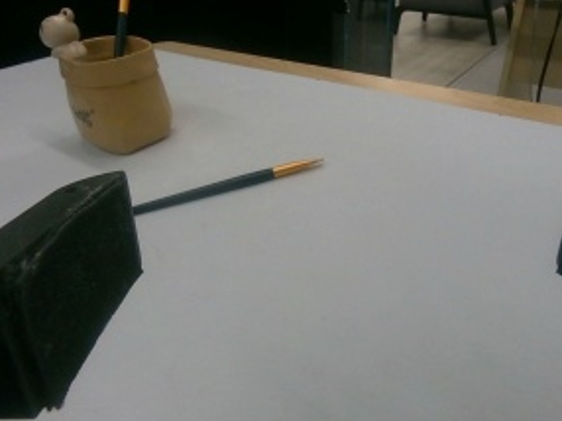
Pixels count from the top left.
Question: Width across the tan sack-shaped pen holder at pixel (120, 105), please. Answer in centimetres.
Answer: Approx. 7.1 centimetres

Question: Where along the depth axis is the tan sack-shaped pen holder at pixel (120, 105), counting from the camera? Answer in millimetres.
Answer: Approx. 329 millimetres

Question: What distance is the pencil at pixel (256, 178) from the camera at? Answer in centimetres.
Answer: Approx. 30.5 centimetres

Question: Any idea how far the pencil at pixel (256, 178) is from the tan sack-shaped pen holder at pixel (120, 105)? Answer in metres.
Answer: Approx. 0.125 metres

